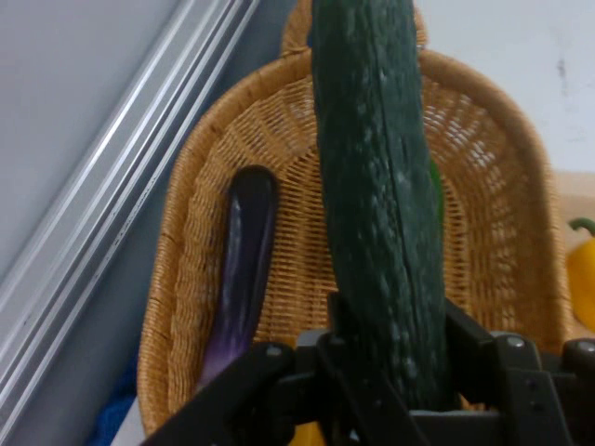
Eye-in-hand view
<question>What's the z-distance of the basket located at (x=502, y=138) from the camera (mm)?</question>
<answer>Approximately 384 mm.</answer>
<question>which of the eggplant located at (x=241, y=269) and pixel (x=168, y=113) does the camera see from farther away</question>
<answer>Pixel (x=168, y=113) is further away.</answer>
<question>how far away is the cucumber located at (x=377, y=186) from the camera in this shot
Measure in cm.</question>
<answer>The cucumber located at (x=377, y=186) sits about 14.0 cm away.</answer>
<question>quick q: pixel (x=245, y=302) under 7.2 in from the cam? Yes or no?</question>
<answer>No.</answer>
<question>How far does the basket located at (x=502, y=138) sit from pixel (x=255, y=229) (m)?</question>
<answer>0.183 m or so.</answer>
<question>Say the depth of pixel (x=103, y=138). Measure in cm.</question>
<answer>Its depth is about 45.1 cm.</answer>
